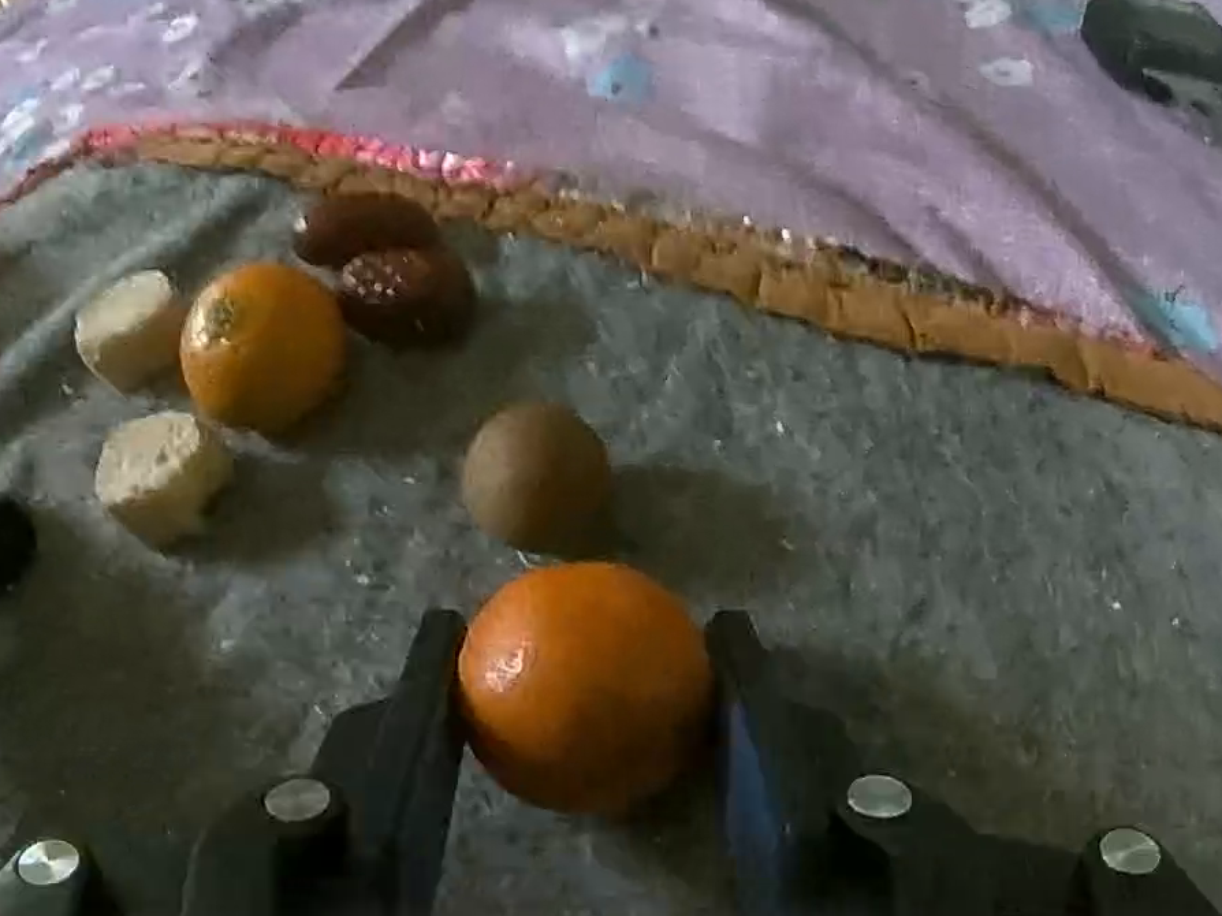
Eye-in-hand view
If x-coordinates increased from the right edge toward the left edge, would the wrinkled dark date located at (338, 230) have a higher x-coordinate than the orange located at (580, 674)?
Yes.
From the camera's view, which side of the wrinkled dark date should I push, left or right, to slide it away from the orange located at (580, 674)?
Right.
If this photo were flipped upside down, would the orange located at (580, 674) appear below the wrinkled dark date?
No.
